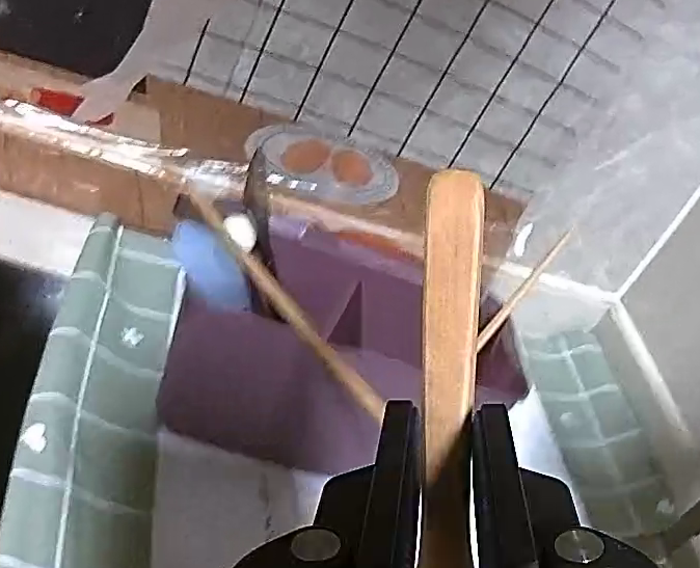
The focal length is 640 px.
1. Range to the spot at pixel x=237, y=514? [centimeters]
32.8
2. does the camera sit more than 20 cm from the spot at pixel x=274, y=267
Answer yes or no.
yes
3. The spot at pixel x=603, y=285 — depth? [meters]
0.568
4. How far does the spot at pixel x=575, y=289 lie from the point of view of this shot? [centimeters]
55.8
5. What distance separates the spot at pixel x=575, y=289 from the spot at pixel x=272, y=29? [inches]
13.9
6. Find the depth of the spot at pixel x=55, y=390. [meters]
0.317
